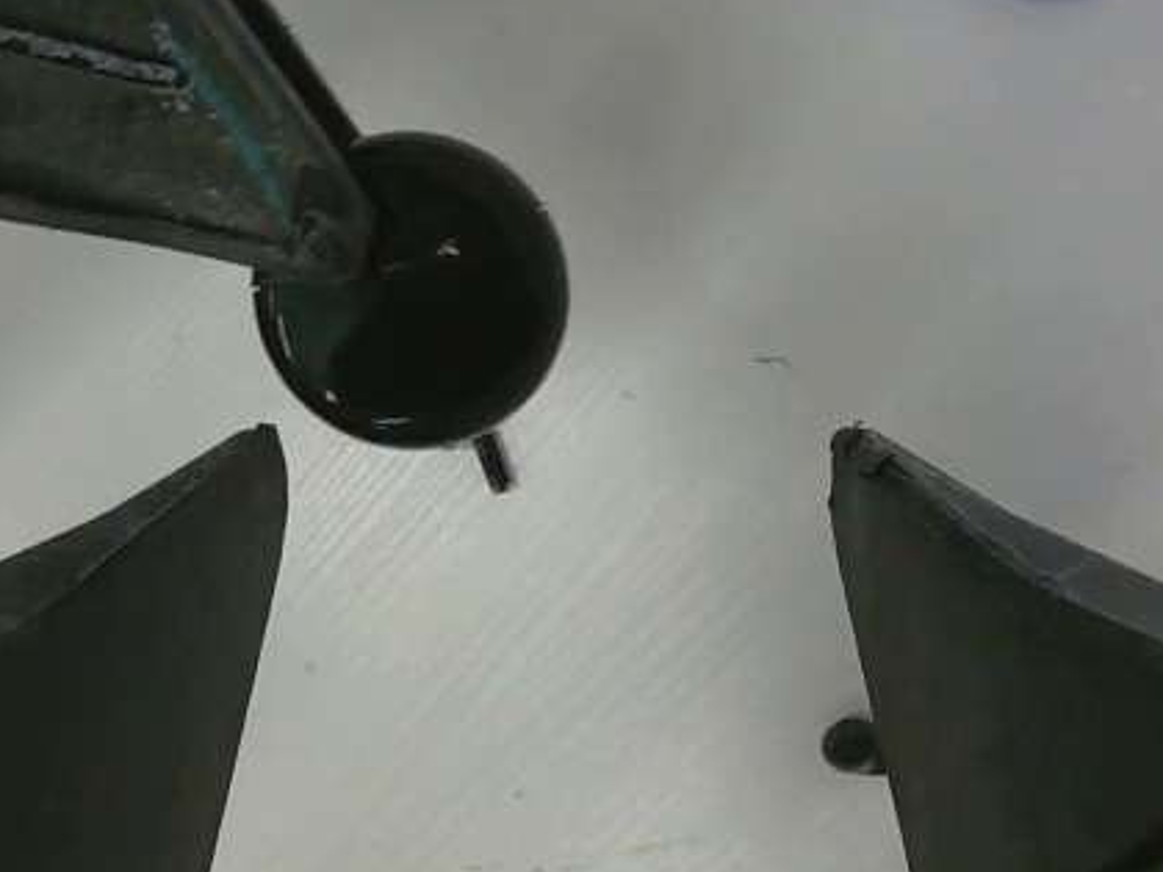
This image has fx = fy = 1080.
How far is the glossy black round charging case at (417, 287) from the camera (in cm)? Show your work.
Physical span ≈ 4.7 cm
Opposite edges: (357, 439), (473, 148)
Span in the image = √((473 − 357)² + (439 − 148)²) = 313 px
Distance from the camera = focal length × physical span / span in the image = 1080 × 4.7 / 313 = 16.2 cm
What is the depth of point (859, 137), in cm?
28.4
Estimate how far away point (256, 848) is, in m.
0.31
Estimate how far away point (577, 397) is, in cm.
29.7
